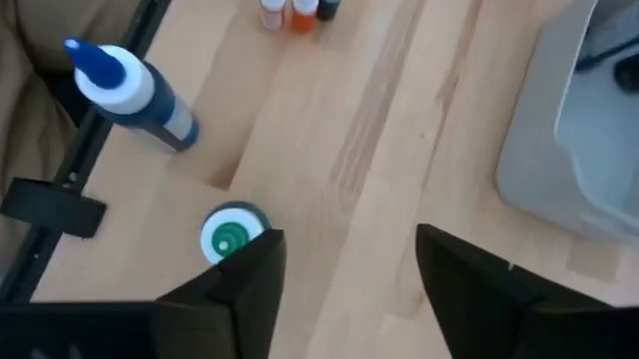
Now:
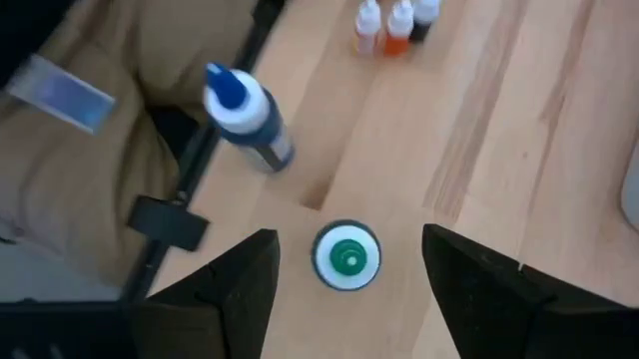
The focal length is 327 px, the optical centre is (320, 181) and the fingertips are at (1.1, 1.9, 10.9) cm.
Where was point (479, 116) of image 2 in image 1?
[383, 95]
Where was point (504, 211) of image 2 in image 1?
[402, 186]
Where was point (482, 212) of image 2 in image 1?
[383, 187]
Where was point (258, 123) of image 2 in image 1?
[140, 103]
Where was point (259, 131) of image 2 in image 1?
[144, 111]
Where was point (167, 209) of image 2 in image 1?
[53, 194]
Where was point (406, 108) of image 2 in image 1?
[314, 86]
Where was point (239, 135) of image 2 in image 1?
[121, 115]
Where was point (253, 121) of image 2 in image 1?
[134, 101]
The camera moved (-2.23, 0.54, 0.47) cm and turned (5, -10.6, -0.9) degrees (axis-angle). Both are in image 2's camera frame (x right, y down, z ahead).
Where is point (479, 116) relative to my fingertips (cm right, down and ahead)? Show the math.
In image 1: (383, 95)
Lens distortion: small
With the camera's turn undone = (383, 95) rotated by (-5, 10.6, 0.9) degrees = (448, 123)
Parallax in x = 448 - 479 = -31 px
Pixels from centre = 448 - 320 = 128 px
Depth = (focal length * move right - pixels from centre * move ahead) / parallax = (327 * (-2.23) - 128 * 0.47) / (-31) = (-729.21 - 60.16) / (-31) = -789.37 / (-31) = 25.5 cm
Right of the camera ~ 12.5 cm
Down from the camera ~ -5.2 cm
Offset = (right, down, depth) - fingertips = (12.5, -5.2, 25.5) - (1.1, 1.9, 10.9) = (11.4, -7.1, 14.6) cm
Between the fingers? no
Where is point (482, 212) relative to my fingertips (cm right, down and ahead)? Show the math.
In image 1: (383, 187)
Lens distortion: small
With the camera's turn undone = (383, 187) rotated by (-5, 10.6, 0.9) degrees = (449, 218)
Parallax in x = 449 - 482 = -33 px
Pixels from centre = 449 - 320 = 129 px
Depth = (focal length * move right - pixels from centre * move ahead) / parallax = (327 * (-2.23) - 129 * 0.47) / (-33) = (-729.21 - 60.63) / (-33) = -789.84 / (-33) = 23.9 cm
Right of the camera = (x - centre x) * depth / focal length = (482 - 320) * 23.9 / 327 = 11.8 cm
Down from the camera = (y - centre y) * depth / focal length = (212 - 181) * 23.9 / 327 = 2.3 cm
Offset = (right, down, depth) - fingertips = (11.8, 2.3, 23.9) - (1.1, 1.9, 10.9) = (10.7, 0.4, 13.0) cm
Between the fingers? no
